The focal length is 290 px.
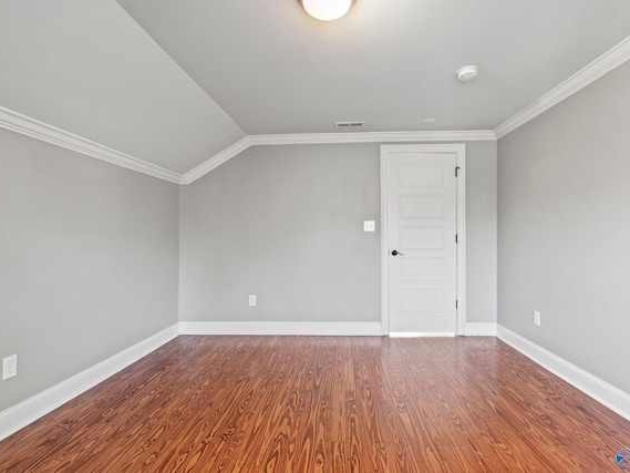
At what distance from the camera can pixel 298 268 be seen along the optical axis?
342cm

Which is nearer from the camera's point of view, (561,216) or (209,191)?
(561,216)

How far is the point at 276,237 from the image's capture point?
3.45 metres

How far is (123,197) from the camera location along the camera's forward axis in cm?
272

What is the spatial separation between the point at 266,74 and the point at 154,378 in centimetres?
254

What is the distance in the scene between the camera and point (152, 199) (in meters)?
3.10

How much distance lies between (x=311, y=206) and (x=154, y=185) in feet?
5.47

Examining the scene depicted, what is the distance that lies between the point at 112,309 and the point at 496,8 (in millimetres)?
3402

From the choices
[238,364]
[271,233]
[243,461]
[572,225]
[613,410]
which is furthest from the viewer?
[271,233]

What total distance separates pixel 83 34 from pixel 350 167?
2.44 metres

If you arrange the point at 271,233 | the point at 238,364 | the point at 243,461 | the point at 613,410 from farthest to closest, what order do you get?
the point at 271,233 → the point at 238,364 → the point at 613,410 → the point at 243,461

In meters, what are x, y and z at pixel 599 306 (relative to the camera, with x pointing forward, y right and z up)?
(1.94, 1.99, -0.49)

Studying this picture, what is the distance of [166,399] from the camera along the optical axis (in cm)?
214

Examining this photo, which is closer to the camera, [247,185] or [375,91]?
[375,91]

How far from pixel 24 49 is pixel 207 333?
2871mm

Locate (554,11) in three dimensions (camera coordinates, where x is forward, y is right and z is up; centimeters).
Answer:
(147, 126, 118)

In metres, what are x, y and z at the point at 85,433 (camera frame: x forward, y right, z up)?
(1.79, -1.35, -1.16)

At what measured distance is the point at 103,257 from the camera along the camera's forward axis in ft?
8.17

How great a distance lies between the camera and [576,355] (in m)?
2.14

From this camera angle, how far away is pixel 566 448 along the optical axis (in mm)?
1516

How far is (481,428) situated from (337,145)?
9.41 ft

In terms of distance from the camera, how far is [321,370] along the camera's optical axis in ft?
8.23

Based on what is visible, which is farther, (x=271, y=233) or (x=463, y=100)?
(x=271, y=233)
